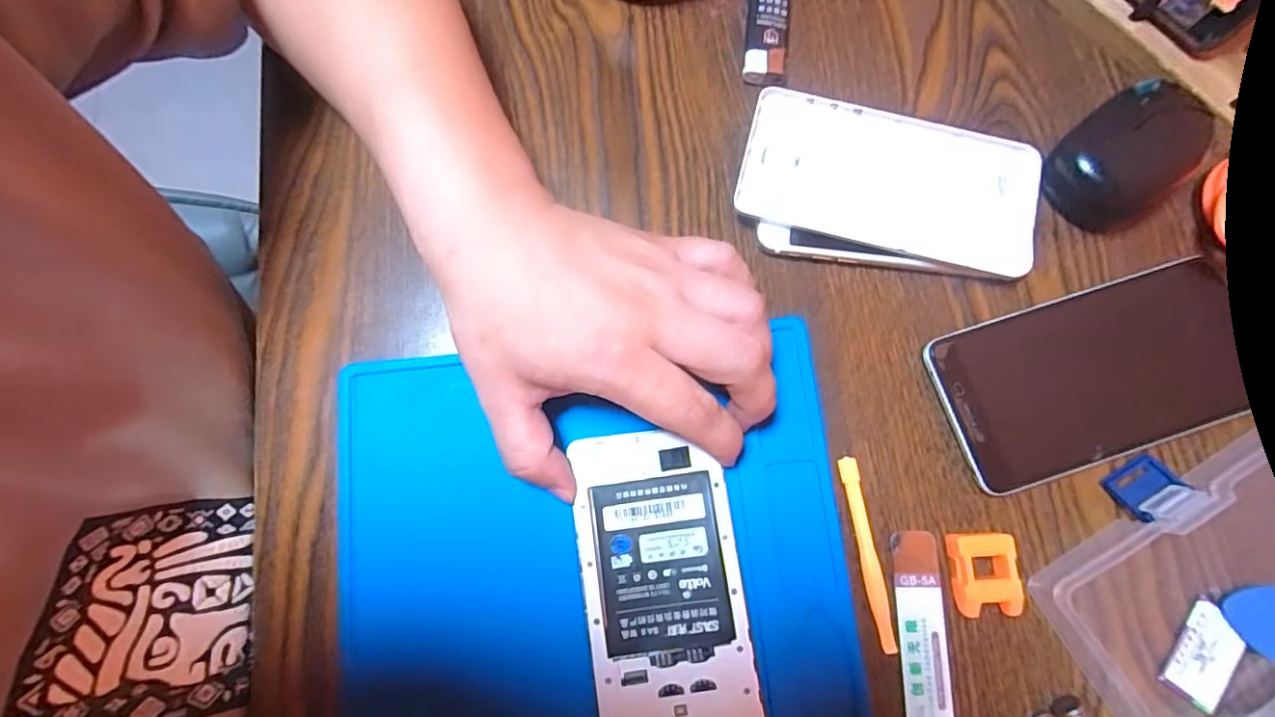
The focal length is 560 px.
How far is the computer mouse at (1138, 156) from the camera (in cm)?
28.1
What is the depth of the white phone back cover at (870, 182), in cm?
28.4
